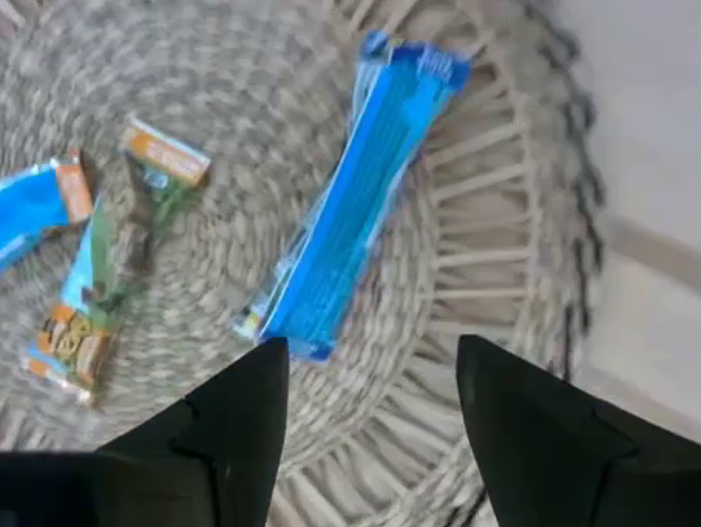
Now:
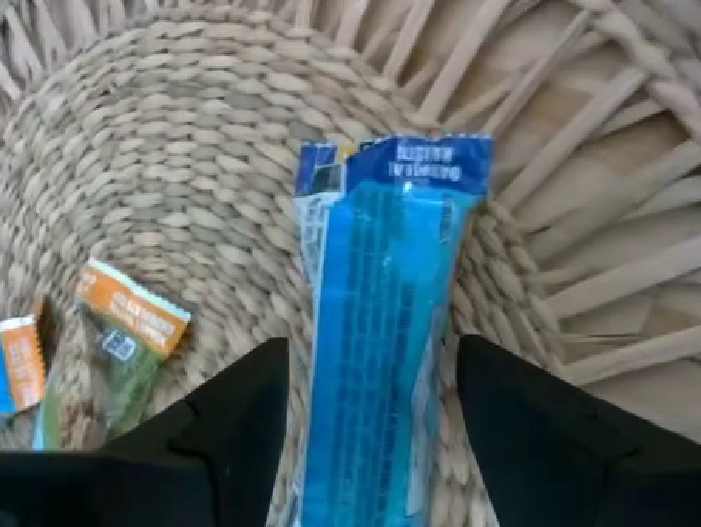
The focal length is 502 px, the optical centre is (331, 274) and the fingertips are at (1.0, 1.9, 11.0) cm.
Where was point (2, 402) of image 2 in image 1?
[58, 216]
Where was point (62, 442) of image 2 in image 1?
[111, 242]
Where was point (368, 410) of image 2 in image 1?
[356, 209]
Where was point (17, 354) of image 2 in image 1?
[70, 184]
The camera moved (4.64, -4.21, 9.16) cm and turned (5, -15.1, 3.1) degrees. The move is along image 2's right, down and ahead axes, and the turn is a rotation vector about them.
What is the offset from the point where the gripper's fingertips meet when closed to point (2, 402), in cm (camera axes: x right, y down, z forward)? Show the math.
Match in image 1: (58, 216)
Lens distortion: small
With the camera's turn undone = (58, 216) rotated by (-5, 15.1, -3.1) degrees = (211, 274)
Disparity in x = 211 - 2 = 209 px
Pixels from centre = 211 - 331 = -120 px
Depth = (focal length * move right - pixels from centre * move ahead) / disparity = (502 * 4.64 - (-120) * 9.16) / 209 = (2329.28 - (-1099.2)) / 209 = 3428.48 / 209 = 16.4 cm
Right of the camera ≈ -10.9 cm
Down from the camera ≈ 4.2 cm
From the fingertips = (right, down, depth) - fingertips = (-10.9, 4.2, 16.4) - (1.0, 1.9, 11.0) = (-11.9, 2.3, 5.4) cm
Between the fingers? no
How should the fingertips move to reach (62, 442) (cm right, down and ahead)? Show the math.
Match in image 1: (111, 242)
Lens distortion: small
With the camera's turn undone = (111, 242) rotated by (-5, 15.1, -3.1) degrees = (255, 294)
Disparity in x = 255 - 62 = 193 px
Pixels from centre = 255 - 331 = -76 px
Depth = (focal length * move right - pixels from centre * move ahead) / disparity = (502 * 4.64 - (-76) * 9.16) / 193 = (2329.28 - (-696.16)) / 193 = 3025.44 / 193 = 15.7 cm
Right of the camera = (x - centre x) * depth / focal length = (62 - 331) * 15.7 / 502 = -8.4 cm
Down from the camera = (y - centre y) * depth / focal length = (442 - 274) * 15.7 / 502 = 5.3 cm
From the fingertips = (right, down, depth) - fingertips = (-8.4, 5.3, 15.7) - (1.0, 1.9, 11.0) = (-9.4, 3.4, 4.7) cm
Between the fingers? no
